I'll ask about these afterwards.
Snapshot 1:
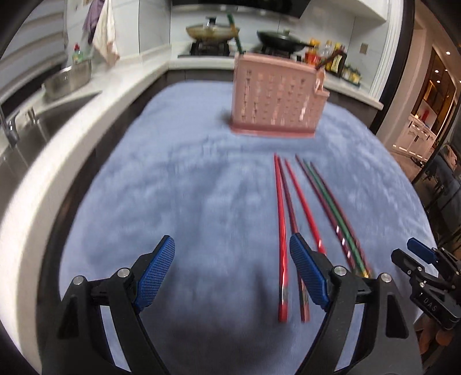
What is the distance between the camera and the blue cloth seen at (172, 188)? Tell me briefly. 223 millimetres.
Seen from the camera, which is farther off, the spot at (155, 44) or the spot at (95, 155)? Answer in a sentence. It's the spot at (155, 44).
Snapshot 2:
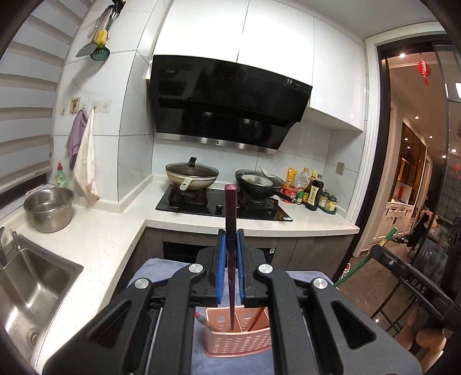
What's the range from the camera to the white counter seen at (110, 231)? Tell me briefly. Close to 572 millimetres.
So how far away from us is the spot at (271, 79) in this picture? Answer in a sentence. Its depth is about 806 millimetres.
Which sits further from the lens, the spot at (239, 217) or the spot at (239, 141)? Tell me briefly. the spot at (239, 141)
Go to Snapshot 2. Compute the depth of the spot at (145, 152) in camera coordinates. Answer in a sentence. It's roughly 1052 millimetres from the lens.
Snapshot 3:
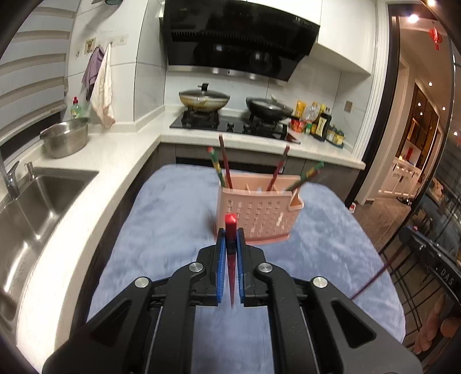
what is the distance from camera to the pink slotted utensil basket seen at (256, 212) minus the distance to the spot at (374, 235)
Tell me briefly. -1210 millimetres, approximately.
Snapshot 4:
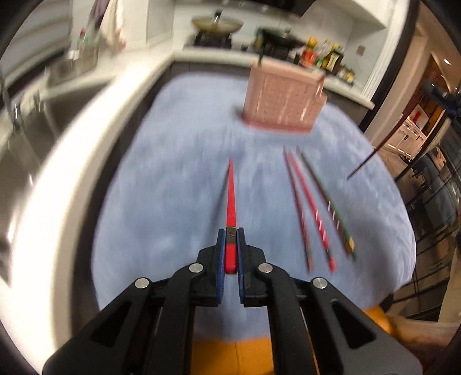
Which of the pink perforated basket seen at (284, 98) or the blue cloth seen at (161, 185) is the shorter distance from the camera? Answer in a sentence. The nearer one is the blue cloth.
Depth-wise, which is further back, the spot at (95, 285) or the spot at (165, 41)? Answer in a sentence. I think the spot at (165, 41).
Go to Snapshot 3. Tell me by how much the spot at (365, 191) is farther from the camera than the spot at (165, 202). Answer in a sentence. It's 1559 millimetres farther away.
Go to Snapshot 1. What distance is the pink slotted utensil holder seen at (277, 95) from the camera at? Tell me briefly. 268 millimetres from the camera.
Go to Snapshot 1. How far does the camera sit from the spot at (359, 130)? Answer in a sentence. It's 411 millimetres away.
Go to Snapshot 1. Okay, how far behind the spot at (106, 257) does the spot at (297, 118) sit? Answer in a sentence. The gap is 154 millimetres.
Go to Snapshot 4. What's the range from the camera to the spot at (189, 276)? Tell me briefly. Somewhere near 67 millimetres.
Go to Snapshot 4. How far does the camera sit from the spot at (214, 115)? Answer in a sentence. It's about 390 millimetres away.
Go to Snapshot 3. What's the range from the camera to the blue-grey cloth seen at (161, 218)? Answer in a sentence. I'd say 418 millimetres.
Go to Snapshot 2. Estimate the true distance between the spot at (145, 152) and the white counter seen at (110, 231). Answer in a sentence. The distance is about 631 millimetres.
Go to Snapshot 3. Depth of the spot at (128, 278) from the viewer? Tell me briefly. Somewhere near 265 millimetres.
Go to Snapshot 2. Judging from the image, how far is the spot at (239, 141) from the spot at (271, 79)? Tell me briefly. Somewhere around 505 millimetres.
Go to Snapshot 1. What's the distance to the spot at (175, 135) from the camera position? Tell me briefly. Around 304 millimetres.
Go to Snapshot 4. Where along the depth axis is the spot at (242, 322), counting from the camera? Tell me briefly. Somewhere near 166 millimetres.
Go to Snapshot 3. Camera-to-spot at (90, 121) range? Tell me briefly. 561 millimetres or so.
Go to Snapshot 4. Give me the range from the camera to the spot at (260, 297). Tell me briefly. Close to 61 millimetres.
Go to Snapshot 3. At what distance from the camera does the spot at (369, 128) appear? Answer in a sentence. The depth is 918 millimetres.
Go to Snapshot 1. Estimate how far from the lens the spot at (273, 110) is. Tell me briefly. Close to 292 millimetres.
